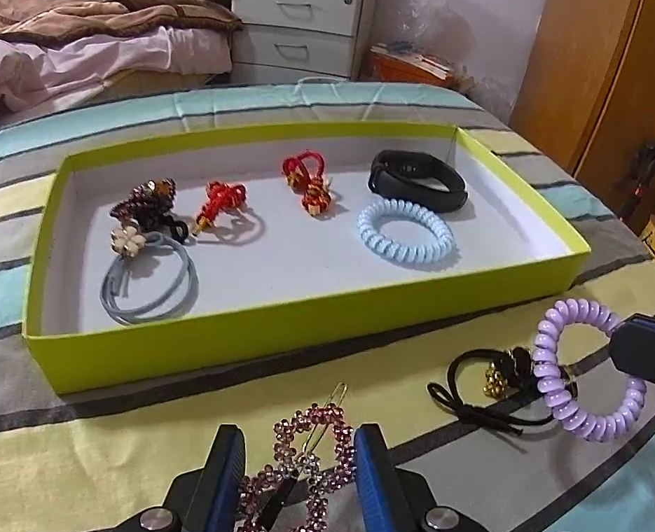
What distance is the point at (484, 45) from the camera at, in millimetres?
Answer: ~1438 millimetres
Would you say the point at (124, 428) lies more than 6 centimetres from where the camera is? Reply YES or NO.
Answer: YES
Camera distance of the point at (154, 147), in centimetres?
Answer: ~24.1 centimetres
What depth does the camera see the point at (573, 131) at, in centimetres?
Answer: ~90.3 centimetres
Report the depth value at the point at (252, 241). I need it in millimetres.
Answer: ~220 millimetres
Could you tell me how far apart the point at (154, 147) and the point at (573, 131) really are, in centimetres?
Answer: ~100.6 centimetres
